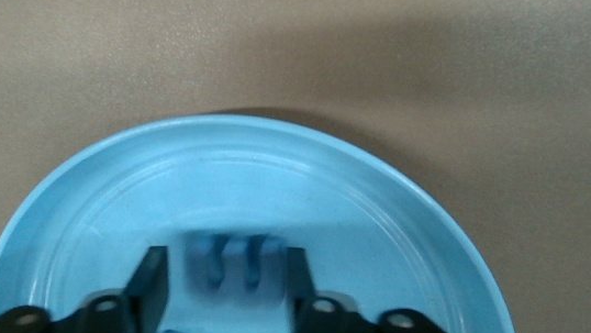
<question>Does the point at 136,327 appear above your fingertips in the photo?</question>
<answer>No.</answer>
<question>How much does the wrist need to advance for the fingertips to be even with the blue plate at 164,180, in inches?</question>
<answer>About 0.2 inches.</answer>
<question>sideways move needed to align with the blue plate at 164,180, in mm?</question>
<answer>24 millimetres to the left.</answer>
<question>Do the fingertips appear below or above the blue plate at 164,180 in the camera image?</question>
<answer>Below.</answer>
